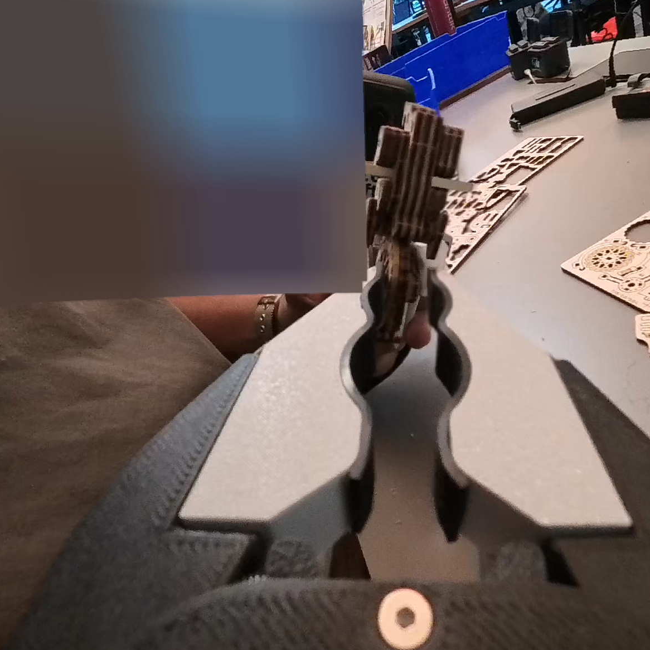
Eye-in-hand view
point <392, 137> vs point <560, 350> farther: point <560, 350>
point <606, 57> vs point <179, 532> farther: point <606, 57>
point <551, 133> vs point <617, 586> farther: point <551, 133>
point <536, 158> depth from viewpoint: 19.7 inches
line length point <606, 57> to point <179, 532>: 36.8 inches
